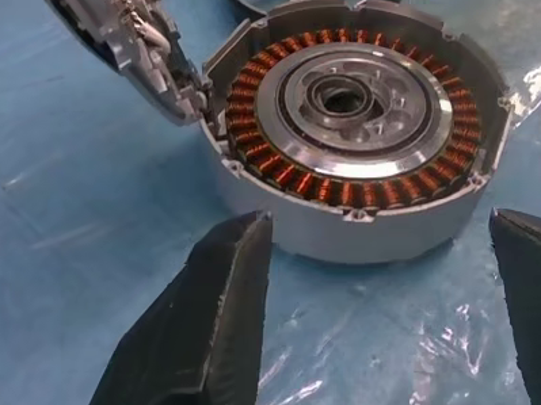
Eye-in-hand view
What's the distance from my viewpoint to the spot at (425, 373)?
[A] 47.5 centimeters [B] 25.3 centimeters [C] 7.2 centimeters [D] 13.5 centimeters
D
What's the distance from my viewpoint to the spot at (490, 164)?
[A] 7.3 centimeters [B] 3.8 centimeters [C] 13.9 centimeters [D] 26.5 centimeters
C
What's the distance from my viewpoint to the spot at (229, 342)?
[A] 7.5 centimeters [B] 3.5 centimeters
A
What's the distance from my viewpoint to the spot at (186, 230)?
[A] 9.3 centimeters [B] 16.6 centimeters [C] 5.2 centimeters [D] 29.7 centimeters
B
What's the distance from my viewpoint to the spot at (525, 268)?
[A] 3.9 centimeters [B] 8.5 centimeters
B
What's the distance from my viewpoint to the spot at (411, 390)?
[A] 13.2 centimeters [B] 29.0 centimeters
A
